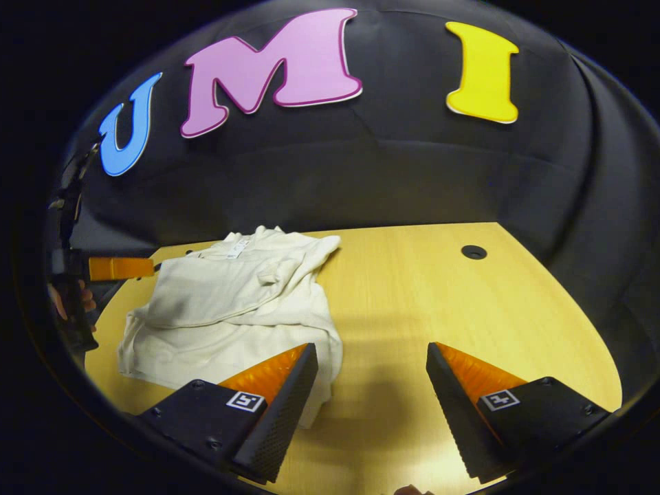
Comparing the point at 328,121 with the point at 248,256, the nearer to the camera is the point at 328,121.
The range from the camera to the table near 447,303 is 0.28 meters.
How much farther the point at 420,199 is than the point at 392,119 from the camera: 0.13 meters.
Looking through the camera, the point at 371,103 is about 0.30 meters away.
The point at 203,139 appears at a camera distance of 0.35 meters.
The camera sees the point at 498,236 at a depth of 0.41 meters.
